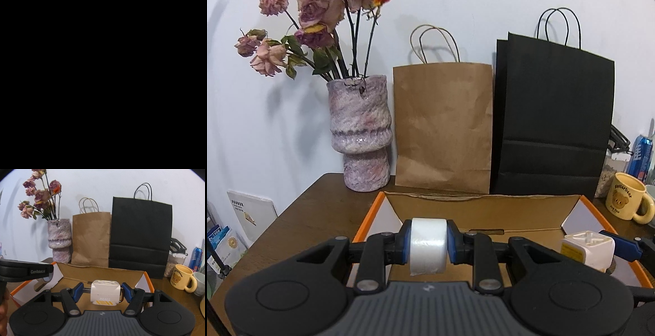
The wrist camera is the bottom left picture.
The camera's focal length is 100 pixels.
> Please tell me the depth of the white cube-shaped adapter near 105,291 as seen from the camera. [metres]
0.122 m.
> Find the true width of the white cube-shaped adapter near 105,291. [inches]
1.6 in.
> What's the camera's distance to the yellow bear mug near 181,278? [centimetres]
27.3 cm.
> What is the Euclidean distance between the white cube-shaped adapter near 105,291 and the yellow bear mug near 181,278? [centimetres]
34.0 cm.
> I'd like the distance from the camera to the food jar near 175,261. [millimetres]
338 mm.
